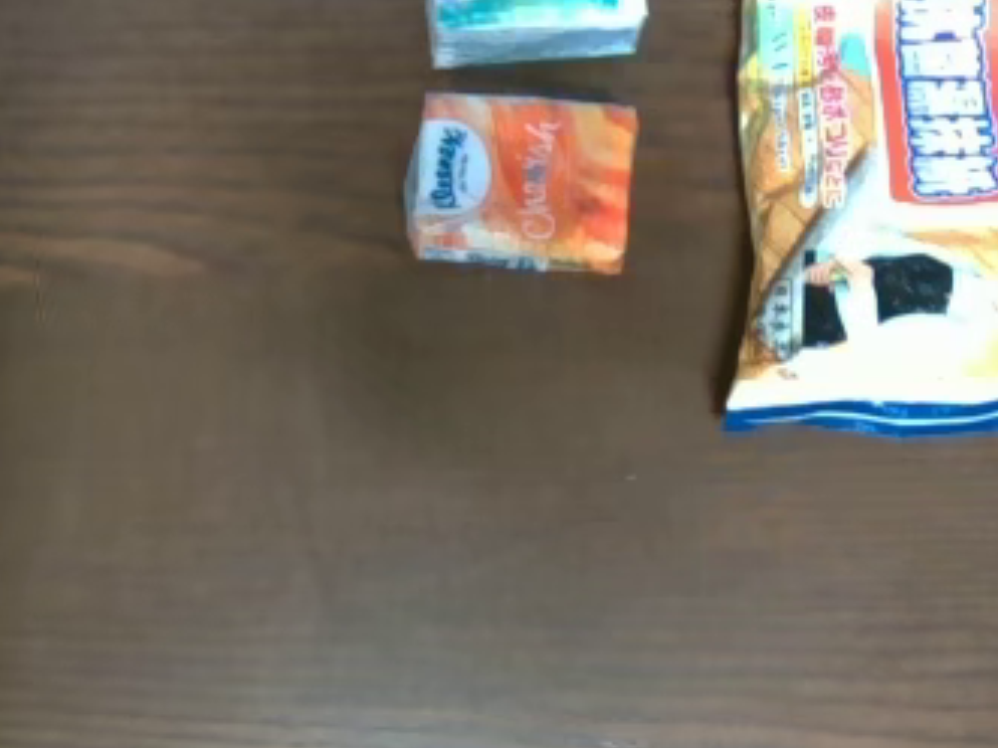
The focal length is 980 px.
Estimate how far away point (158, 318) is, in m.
0.356
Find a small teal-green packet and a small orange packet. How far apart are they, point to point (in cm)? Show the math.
Small teal-green packet: at (529, 1), depth: about 33.3 cm
Small orange packet: at (523, 158), depth: about 32.8 cm
Offset across the image: about 5.6 cm
Depth offset = 33.3 - 32.8 = 0.5 cm
Total distance = sqrt(offset across the image^2 + depth offset^2) = sqrt(5.6^2 + 0.5^2) = 5.6 cm
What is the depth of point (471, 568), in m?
0.340
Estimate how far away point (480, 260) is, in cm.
35.2
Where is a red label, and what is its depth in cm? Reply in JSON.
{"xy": [957, 164], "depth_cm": 31.0}
